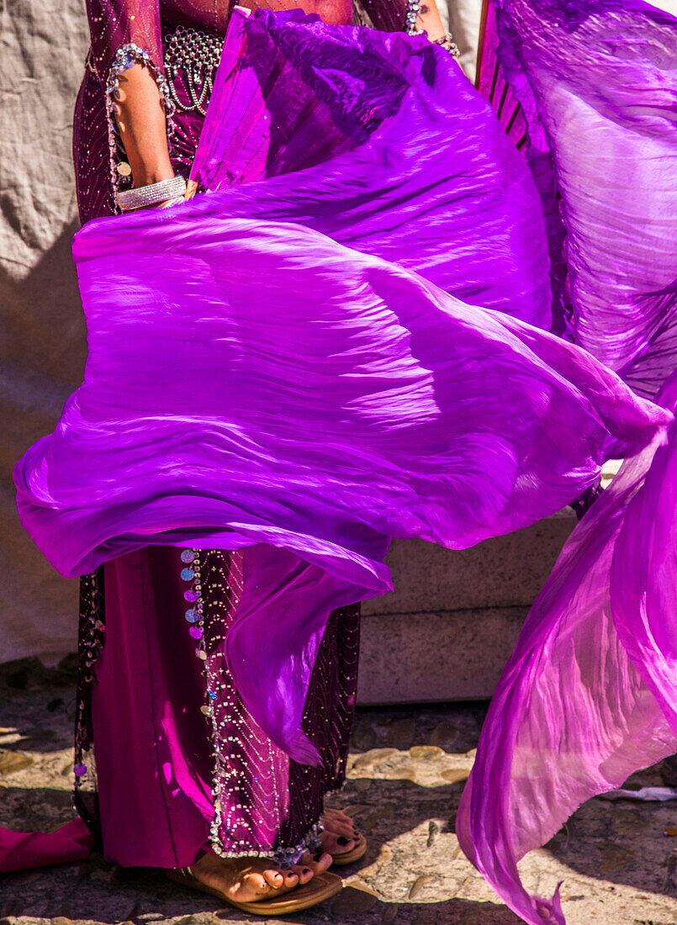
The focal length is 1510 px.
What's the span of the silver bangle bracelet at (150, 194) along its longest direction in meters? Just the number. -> 0.08
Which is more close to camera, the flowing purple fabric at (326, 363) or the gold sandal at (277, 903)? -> flowing purple fabric
